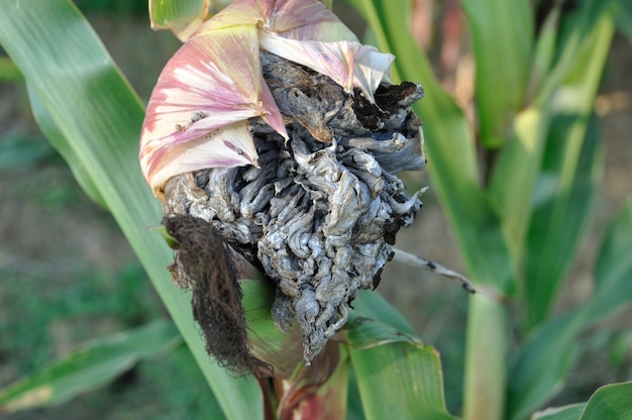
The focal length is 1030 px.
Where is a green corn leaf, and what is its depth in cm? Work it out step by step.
Position in the image: (566, 176)
Edge pixels: (530, 327), (606, 9)
Span in the image = √((606 − 530)² + (327 − 9)²) = 327 px
True span ≈ 27.0 cm
Distance from the camera = focal length × true span ÷ span in the image = 1030 × 27.0 ÷ 327 = 85.0 cm
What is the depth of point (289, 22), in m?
0.428
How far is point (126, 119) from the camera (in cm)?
51.0
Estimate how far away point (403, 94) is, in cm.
43.8
